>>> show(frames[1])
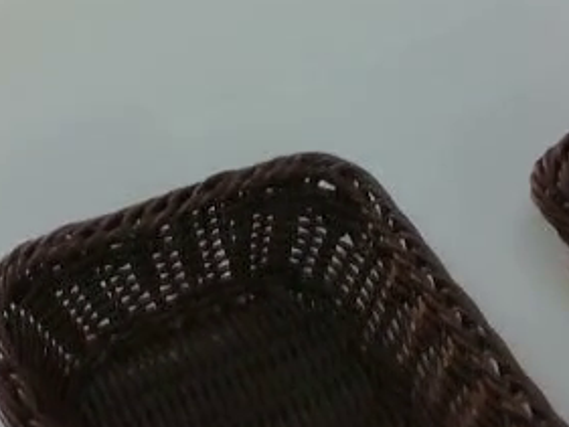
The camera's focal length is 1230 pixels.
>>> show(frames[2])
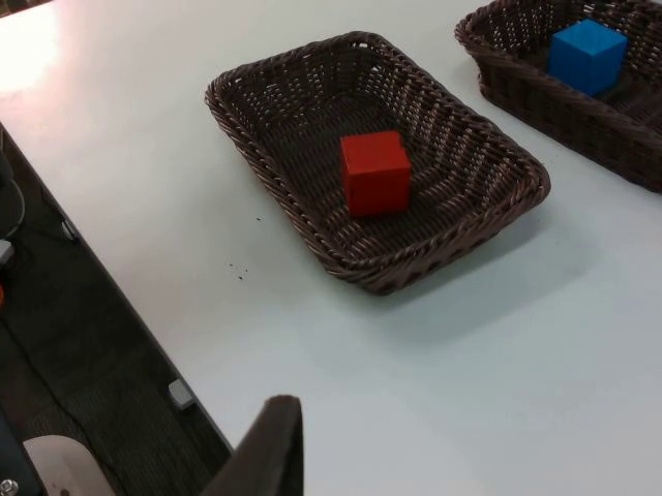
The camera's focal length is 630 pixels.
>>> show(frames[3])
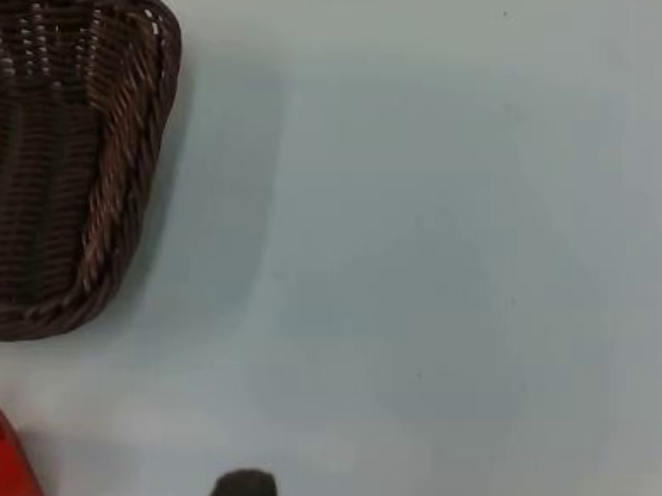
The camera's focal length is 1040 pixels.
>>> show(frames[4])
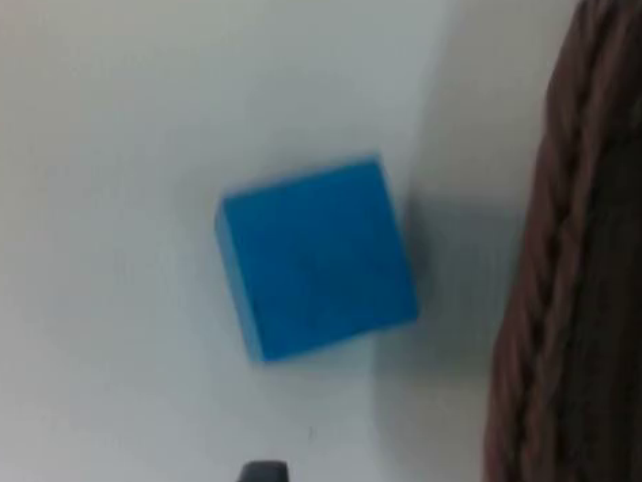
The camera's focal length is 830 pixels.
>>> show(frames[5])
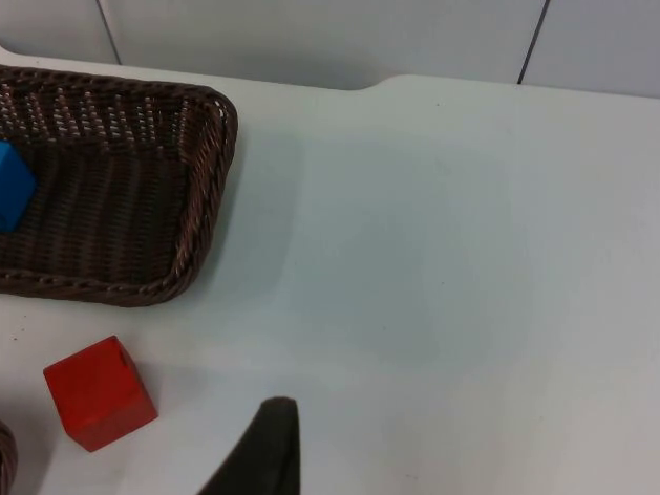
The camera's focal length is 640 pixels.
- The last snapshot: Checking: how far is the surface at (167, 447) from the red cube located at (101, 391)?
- I'd say 6.3 centimeters.
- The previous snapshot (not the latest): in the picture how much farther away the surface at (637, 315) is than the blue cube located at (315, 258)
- I'd say 5.3 centimeters.
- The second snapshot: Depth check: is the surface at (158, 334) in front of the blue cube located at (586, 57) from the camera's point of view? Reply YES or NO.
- YES
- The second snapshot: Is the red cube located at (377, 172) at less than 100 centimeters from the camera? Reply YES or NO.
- YES
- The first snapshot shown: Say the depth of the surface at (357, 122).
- The depth is 67.8 centimeters.
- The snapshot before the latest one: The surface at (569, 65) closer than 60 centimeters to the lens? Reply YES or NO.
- YES
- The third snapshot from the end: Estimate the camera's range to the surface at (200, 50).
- It's roughly 58.8 centimeters from the lens.
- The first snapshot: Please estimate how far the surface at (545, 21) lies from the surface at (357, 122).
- Roughly 14.4 centimeters in a straight line.
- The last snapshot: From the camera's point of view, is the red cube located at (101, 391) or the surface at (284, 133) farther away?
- Farther: the surface at (284, 133)
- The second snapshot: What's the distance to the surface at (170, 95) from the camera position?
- About 68.7 centimeters from the camera.
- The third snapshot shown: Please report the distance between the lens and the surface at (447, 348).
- Somewhere near 48.9 centimeters.
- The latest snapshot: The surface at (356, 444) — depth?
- It's about 43.2 centimeters away.
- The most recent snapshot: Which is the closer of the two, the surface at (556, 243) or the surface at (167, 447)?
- The closer one is the surface at (167, 447).
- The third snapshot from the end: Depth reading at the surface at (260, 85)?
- That's 57.3 centimeters.
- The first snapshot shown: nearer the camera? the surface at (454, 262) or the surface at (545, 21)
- Should be the surface at (454, 262).
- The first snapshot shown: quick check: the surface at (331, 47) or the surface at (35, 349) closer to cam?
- Closer: the surface at (35, 349)
